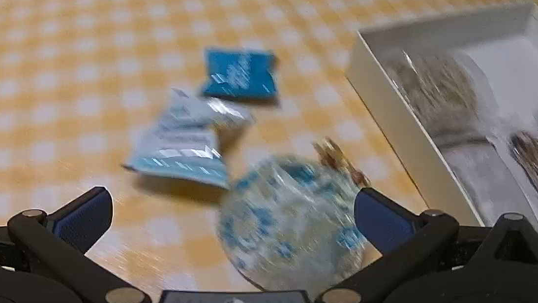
Question: Does the blue packet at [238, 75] come in narrower than 11 centimeters?
Answer: Yes

Question: To sit in the horizontal centre of the image, should the yellow checked cloth at [19, 77] move right or left?
Answer: right

Question: in the frame, does the white shallow box at [524, 55] sit left or right of the yellow checked cloth at [19, 77]?
Answer: right

Question: The blue packet is where the yellow checked cloth at [19, 77] has to end up. Which way does it move, left or right?
Answer: right

